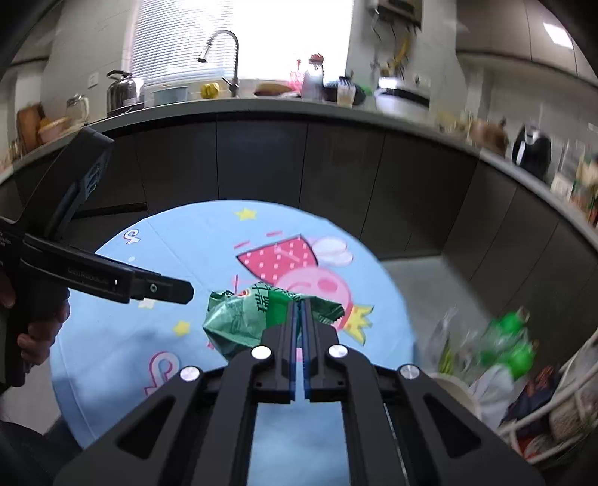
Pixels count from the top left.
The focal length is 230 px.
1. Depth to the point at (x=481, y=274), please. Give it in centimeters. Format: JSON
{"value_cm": 103.1}
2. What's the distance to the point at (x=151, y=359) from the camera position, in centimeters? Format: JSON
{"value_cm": 20.2}
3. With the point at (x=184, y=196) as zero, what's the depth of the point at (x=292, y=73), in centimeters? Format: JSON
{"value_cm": 16.5}
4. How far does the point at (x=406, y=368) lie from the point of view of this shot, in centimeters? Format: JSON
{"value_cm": 6.6}
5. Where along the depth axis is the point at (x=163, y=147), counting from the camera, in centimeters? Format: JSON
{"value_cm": 70.2}
